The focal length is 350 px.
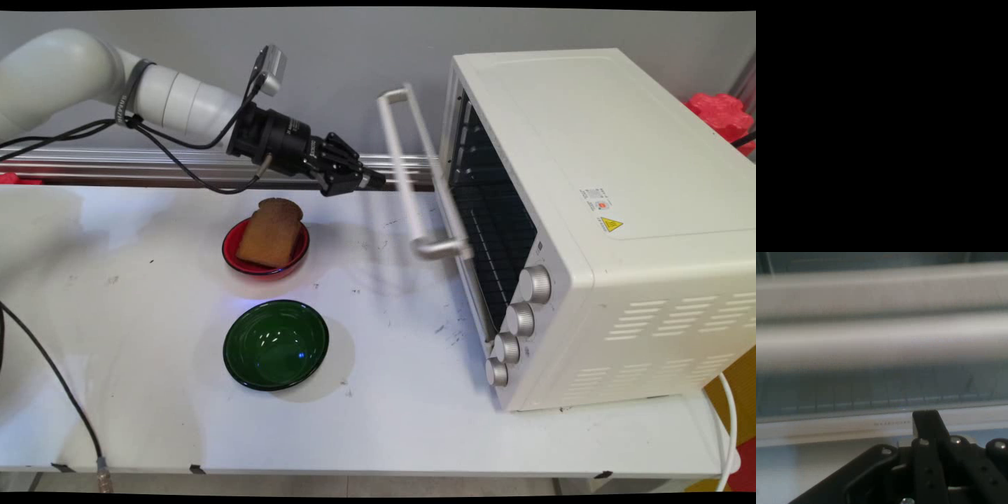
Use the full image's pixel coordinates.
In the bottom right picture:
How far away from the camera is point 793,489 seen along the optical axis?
1.352ft

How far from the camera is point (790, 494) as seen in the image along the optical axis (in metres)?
0.407

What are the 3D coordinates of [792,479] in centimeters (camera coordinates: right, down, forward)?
(-10.9, 12.3, 42.3)

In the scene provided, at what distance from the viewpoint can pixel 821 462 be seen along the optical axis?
440mm

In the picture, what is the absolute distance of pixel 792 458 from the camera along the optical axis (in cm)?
44.7

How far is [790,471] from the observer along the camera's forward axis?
0.432 m

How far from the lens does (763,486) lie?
415 millimetres

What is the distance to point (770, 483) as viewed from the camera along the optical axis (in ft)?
1.371

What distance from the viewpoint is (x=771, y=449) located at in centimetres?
45.2

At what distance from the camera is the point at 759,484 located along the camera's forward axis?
417 millimetres

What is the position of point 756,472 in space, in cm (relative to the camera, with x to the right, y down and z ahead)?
(-15.5, 11.7, 43.0)
